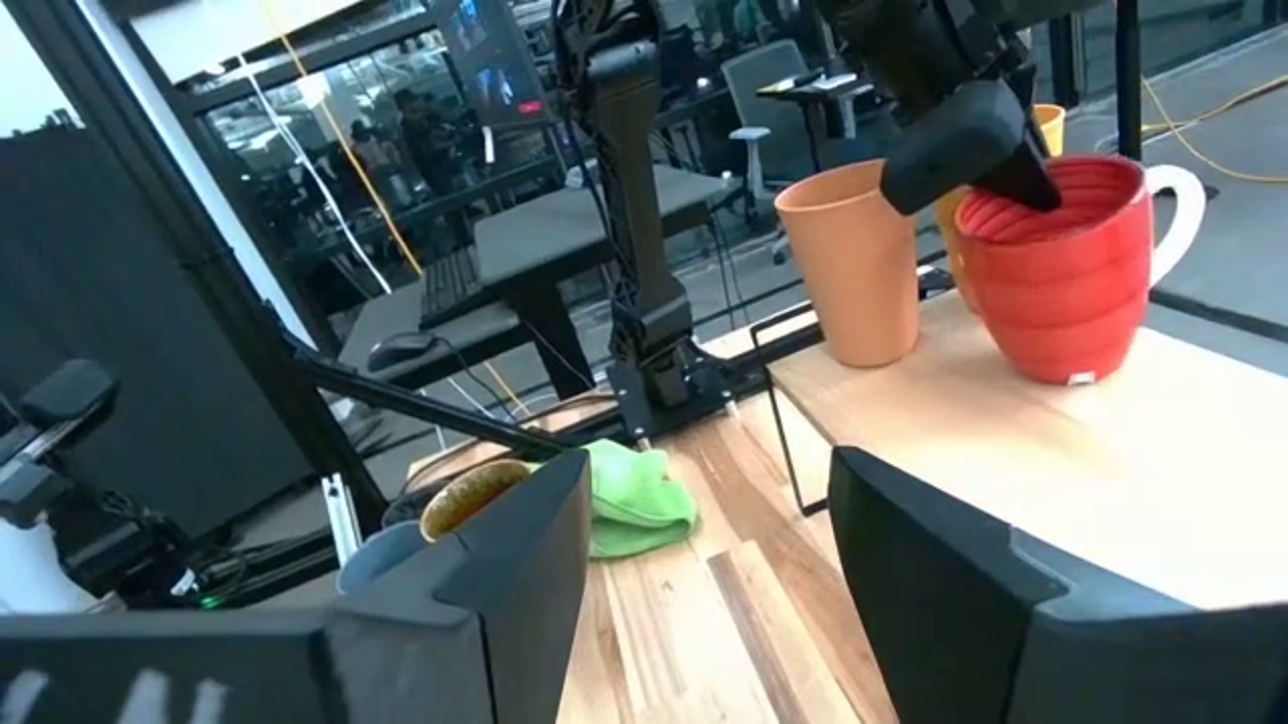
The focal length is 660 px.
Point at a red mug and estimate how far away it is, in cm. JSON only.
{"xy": [1057, 266], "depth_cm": 32.5}
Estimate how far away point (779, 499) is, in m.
0.613
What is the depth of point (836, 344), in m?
0.464
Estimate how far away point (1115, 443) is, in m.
0.325
